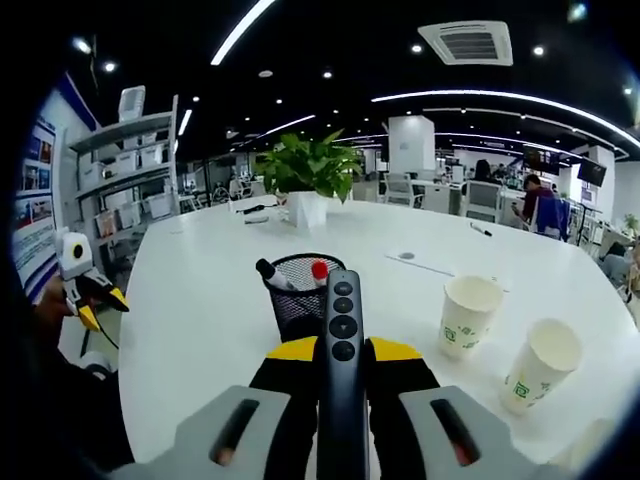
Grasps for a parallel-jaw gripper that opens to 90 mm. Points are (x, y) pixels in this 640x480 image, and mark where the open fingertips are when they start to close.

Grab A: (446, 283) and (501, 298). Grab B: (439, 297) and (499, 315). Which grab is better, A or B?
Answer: B

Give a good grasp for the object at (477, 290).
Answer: [[433, 302], [500, 324]]

